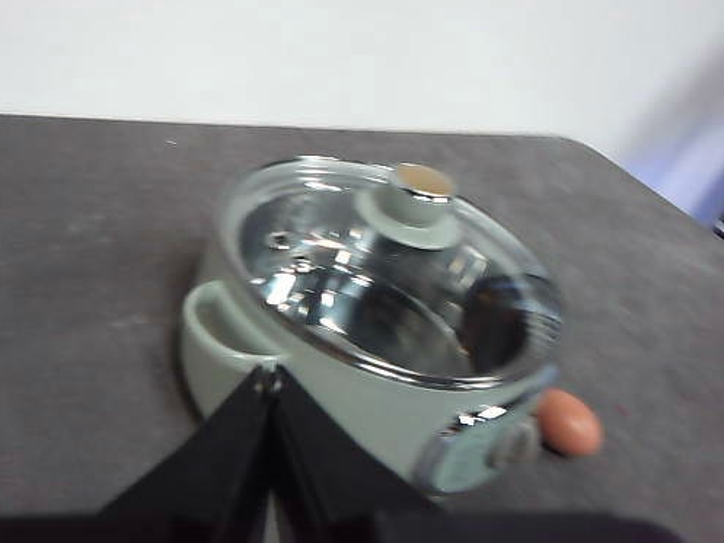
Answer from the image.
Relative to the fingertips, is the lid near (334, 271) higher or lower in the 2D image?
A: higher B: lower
A
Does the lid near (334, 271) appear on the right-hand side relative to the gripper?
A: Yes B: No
A
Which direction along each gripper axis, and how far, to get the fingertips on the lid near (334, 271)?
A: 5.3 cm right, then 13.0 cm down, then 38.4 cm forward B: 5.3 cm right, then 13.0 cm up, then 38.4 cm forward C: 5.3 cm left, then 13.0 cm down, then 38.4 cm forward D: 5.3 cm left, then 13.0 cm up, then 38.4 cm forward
A
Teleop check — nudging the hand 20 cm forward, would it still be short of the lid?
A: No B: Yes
B
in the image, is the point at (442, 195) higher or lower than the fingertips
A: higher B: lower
A
